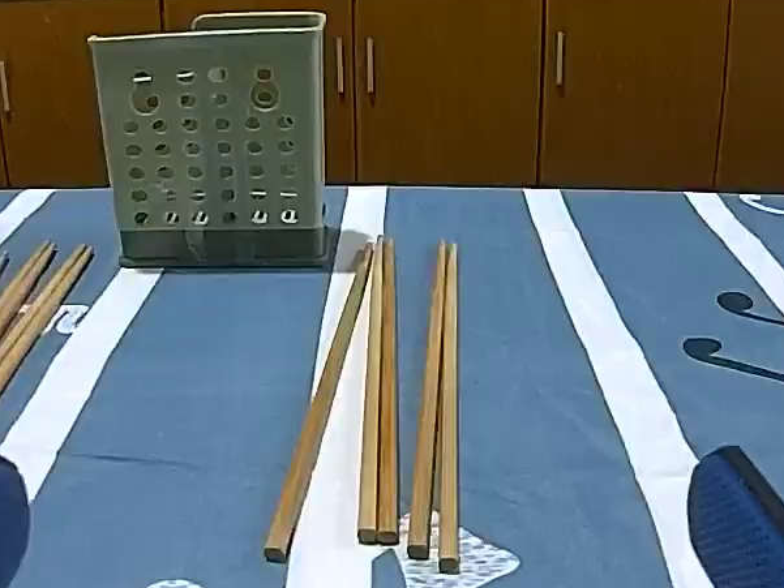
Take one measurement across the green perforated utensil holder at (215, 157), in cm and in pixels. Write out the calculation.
Actual size ≈ 13.0 cm
Edge pixels: (105, 141), (323, 137)
Size in pixels = √((323 − 105)² + (141 − 137)²) = 218 px
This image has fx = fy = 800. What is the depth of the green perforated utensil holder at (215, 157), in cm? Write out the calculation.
Distance = focal length × actual size ÷ size in pixels = 800 × 13.0 ÷ 218 = 47.7 cm
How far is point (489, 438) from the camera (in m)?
0.324
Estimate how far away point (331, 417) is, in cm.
34.0
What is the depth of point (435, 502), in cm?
28.8
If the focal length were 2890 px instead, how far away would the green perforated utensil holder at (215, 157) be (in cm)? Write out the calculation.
Distance = focal length × actual size ÷ size in pixels = 2890 × 13.0 ÷ 218 = 172.3 cm
